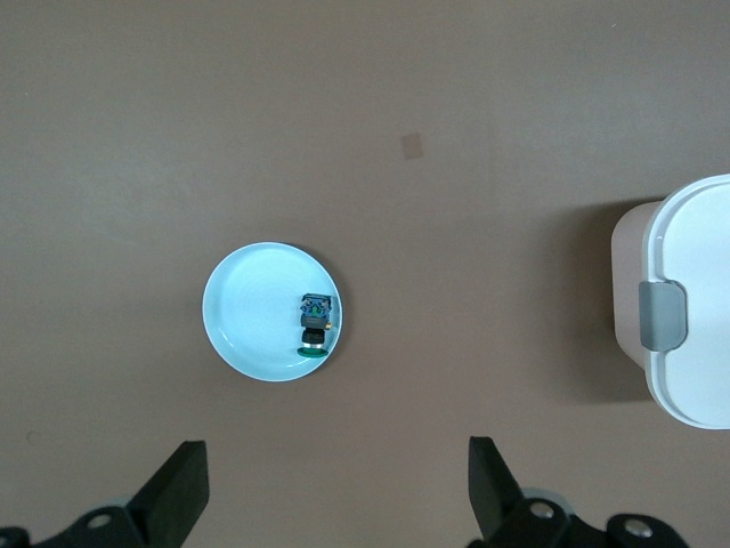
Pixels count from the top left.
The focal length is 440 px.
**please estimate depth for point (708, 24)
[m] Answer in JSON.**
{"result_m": 0.497}

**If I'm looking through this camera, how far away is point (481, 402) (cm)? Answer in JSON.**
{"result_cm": 58.5}

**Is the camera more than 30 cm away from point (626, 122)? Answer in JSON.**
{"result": true}

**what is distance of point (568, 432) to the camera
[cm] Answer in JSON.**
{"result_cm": 58.0}

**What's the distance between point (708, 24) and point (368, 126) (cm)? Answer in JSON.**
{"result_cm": 39.9}

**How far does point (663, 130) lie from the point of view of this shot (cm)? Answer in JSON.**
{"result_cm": 51.7}

